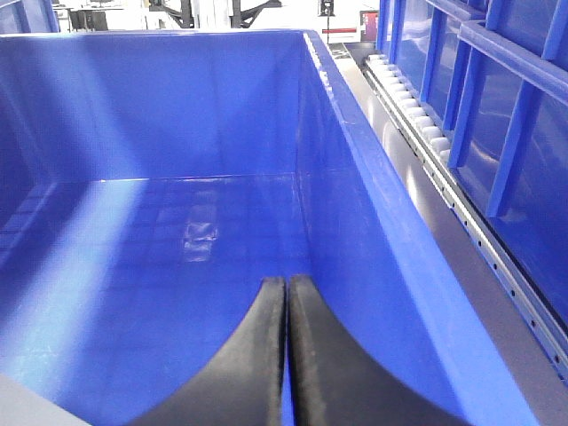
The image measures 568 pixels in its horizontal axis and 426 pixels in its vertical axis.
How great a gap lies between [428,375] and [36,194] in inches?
19.78

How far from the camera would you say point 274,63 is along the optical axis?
477 millimetres

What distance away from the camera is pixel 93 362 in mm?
325

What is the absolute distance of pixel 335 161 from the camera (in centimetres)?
29.7

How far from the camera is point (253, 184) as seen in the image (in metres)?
0.53

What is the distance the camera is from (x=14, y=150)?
489mm

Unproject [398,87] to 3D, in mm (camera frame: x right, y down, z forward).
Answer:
(208, -203, 801)

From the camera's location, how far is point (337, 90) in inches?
12.96

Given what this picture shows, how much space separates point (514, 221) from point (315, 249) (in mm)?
197

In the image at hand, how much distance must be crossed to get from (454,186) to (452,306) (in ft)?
1.36

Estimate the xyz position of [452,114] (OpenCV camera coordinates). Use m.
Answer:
(0.225, -0.114, 0.592)

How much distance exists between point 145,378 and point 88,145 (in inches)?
12.03

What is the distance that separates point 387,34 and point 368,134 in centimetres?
71.2

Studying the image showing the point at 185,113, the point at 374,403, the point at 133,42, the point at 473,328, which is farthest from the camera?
the point at 185,113

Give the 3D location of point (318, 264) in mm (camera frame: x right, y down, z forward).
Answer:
(29, 57, 377)

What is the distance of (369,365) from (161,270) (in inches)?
14.17

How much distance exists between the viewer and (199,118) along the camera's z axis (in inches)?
19.91

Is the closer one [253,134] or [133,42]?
[133,42]

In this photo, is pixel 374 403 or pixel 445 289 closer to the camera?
pixel 374 403

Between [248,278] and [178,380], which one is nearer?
[178,380]

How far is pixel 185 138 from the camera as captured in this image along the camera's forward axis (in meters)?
0.52

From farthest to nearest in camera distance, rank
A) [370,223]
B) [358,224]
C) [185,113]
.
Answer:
1. [185,113]
2. [358,224]
3. [370,223]

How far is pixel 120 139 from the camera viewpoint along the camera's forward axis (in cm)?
51.4
